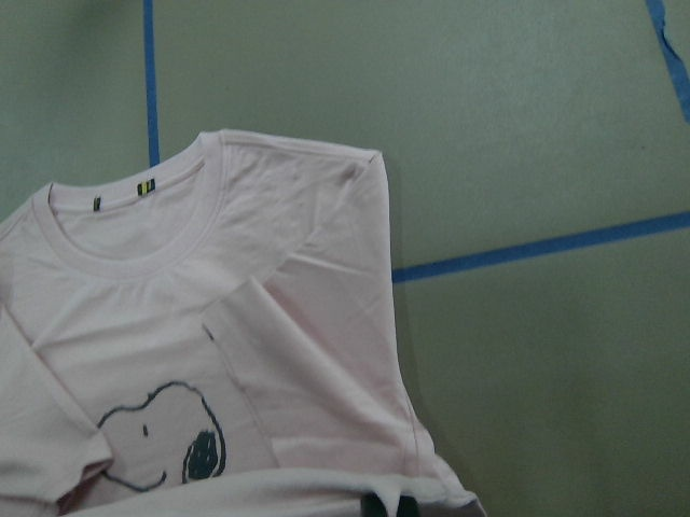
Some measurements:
1. How far does the camera sit from point (658, 495)?
About 11.1 inches.
2. Find which of point (403, 276) and point (84, 94) lies farther from the camera.
Point (84, 94).
3. Estimate, in the real 3D scene, the distance from point (84, 94) to point (352, 119).
About 10.4 inches.
